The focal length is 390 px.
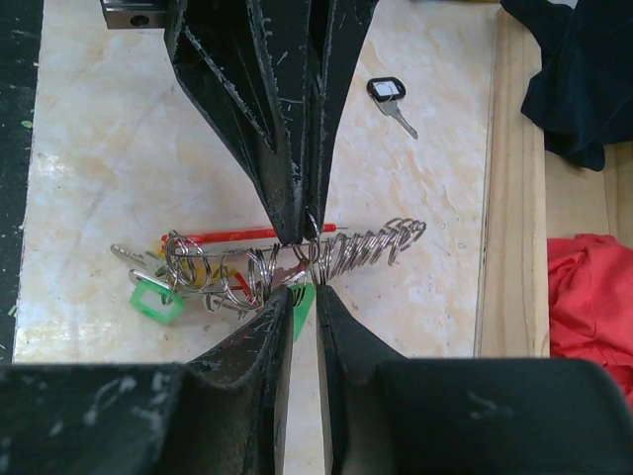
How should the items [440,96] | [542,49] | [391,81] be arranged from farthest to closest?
[542,49] > [440,96] > [391,81]

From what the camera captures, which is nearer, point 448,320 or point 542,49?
point 448,320

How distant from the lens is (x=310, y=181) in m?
0.131

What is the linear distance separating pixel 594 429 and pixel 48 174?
234 millimetres

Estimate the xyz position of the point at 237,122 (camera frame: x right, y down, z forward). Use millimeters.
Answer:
(-29, -44, 145)

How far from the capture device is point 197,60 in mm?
141

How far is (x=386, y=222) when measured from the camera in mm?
302

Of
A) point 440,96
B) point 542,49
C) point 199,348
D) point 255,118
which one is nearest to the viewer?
point 255,118

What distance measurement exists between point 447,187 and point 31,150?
1.010 ft

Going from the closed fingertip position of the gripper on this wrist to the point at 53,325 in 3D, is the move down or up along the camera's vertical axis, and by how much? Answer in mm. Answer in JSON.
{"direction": "down", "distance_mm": 19}

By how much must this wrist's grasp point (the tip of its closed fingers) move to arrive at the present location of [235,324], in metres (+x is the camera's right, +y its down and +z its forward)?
(-0.042, 0.027, 0.072)

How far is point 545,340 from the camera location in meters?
0.273

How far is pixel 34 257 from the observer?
0.182 m

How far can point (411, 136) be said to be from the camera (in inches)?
13.73

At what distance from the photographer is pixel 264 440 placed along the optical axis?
0.216ft

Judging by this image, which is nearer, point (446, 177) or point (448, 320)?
point (448, 320)

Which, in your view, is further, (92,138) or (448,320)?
(448,320)

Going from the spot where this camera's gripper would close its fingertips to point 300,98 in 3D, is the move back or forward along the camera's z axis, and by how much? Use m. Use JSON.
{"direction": "back", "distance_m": 0.038}

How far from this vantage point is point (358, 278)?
0.896 feet

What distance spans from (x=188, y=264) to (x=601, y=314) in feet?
0.979

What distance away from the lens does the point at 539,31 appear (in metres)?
0.419

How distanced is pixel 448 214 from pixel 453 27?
0.249 m

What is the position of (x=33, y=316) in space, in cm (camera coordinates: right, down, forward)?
(-13.0, 3.5, 17.6)

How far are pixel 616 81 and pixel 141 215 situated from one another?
39.6 cm

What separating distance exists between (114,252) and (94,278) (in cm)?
1.6

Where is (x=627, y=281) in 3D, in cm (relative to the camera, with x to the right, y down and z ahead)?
(24.3, 3.2, 29.9)

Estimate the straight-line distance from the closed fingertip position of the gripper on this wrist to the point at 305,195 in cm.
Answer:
3.9
